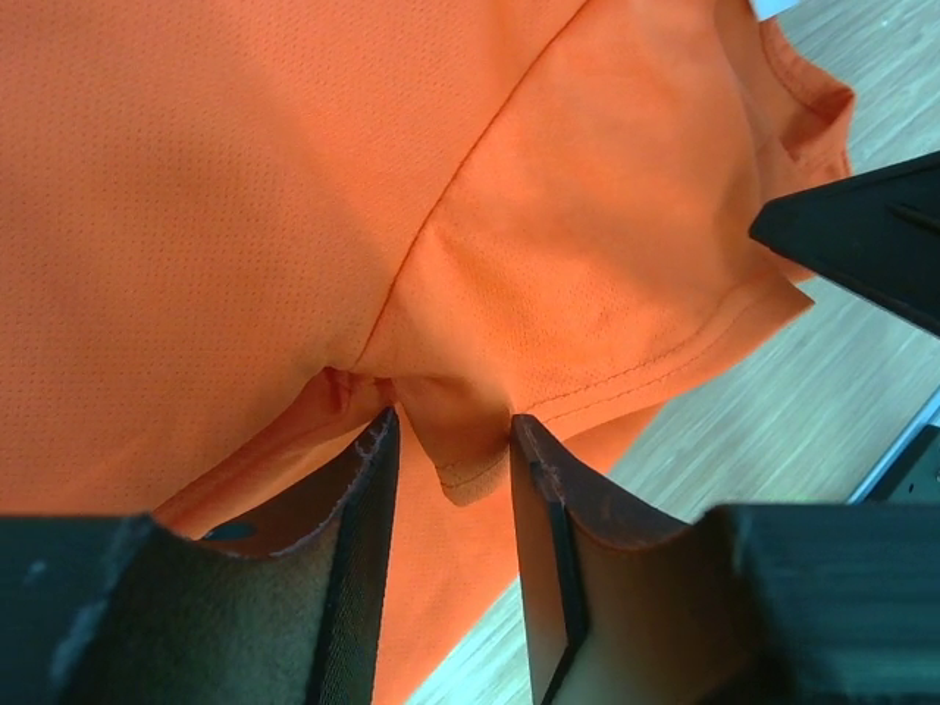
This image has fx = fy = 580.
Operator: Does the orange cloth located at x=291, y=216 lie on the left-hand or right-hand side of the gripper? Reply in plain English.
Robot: left
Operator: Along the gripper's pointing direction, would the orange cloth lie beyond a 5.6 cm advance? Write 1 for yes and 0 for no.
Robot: 0
